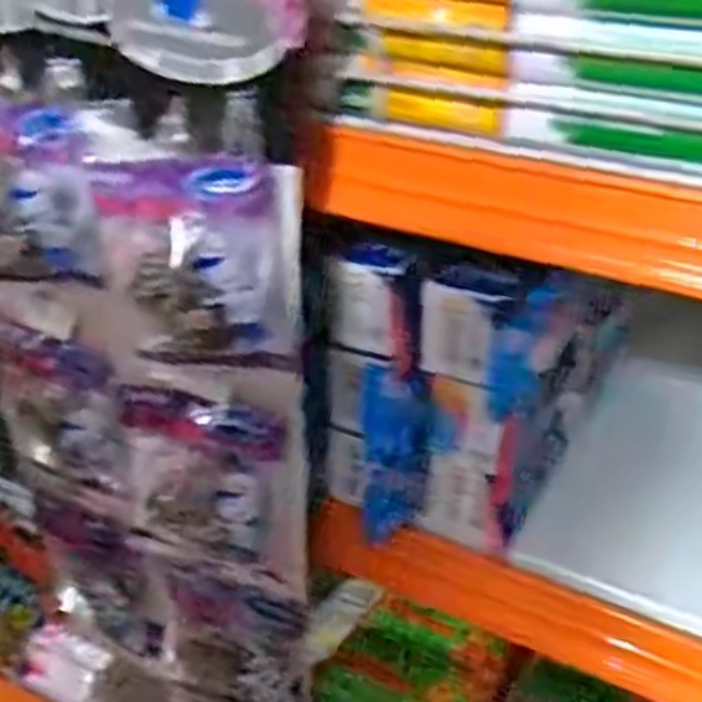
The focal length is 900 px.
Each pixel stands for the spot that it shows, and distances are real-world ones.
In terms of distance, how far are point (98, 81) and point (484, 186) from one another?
0.167 meters

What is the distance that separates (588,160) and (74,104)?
0.722 feet

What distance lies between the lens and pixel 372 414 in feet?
1.435

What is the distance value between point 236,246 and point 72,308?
0.455 ft

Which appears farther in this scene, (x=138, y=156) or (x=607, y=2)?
(x=138, y=156)

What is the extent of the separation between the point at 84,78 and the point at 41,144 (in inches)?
1.68

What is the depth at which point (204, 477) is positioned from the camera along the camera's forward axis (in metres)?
0.441

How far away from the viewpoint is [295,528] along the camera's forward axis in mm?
452

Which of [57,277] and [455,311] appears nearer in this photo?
[455,311]

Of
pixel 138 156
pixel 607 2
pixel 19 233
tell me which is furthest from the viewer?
pixel 19 233

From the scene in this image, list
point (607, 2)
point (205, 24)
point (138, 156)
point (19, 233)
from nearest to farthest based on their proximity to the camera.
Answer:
1. point (607, 2)
2. point (205, 24)
3. point (138, 156)
4. point (19, 233)

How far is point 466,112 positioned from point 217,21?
10.1 cm

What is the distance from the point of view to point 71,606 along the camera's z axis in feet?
1.992

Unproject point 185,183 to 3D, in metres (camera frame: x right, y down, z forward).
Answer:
(-0.068, -0.068, 0.368)

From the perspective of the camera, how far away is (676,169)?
31.8 cm

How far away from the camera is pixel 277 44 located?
33.7cm

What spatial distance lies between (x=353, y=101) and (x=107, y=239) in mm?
127

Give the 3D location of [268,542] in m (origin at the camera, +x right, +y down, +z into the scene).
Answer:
(-0.041, 0.095, 0.446)

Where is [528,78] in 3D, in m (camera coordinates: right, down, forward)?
(0.066, -0.101, 0.333)

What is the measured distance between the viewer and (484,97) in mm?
347

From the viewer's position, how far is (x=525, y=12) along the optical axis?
0.325 metres

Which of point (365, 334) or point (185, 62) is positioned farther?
point (365, 334)

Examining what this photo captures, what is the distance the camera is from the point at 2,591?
63.0cm
